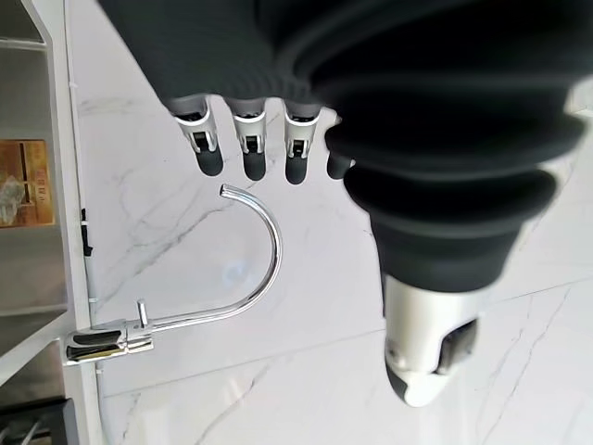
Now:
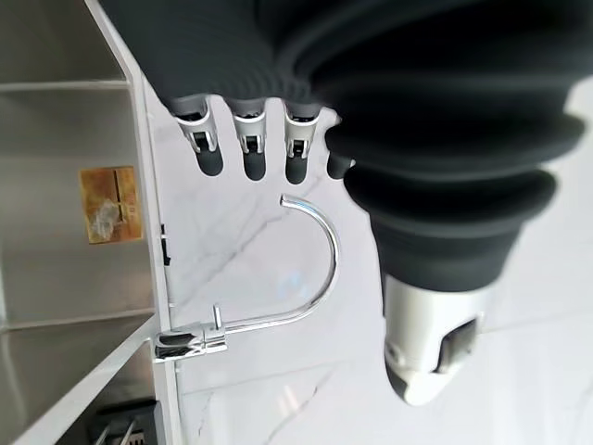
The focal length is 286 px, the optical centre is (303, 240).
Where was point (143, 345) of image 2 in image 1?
[50, 345]
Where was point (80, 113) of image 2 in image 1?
out of view
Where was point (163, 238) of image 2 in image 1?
[84, 225]
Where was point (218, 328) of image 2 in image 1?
[143, 326]
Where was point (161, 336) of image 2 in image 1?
[76, 336]
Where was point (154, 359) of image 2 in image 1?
[64, 361]
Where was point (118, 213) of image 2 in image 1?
[23, 194]
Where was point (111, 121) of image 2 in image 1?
[20, 87]
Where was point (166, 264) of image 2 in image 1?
[86, 255]
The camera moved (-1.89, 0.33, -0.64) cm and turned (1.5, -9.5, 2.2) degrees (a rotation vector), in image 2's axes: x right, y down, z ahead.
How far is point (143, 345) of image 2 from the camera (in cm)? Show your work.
Same point in image 1: (50, 345)
Lens distortion: small
Corrected for the turn = (50, 345) rotated by (-1.5, 9.5, -2.2) degrees = (126, 349)
Shift in x = 126 − 143 = -17 px
Pixels from centre = 126 − 303 = -177 px
Depth = (focal length × move right − pixels from centre × move ahead) / shift = (286 × (-1.89) − (-177) × (-0.64)) / (-17) = (-540.54 − 113.28) / (-17) = -653.82 / (-17) = 38.5 cm
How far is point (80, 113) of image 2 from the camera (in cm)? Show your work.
Same point in image 1: out of view, so can't triangulate
Depth by eye ≈ 41.1 cm
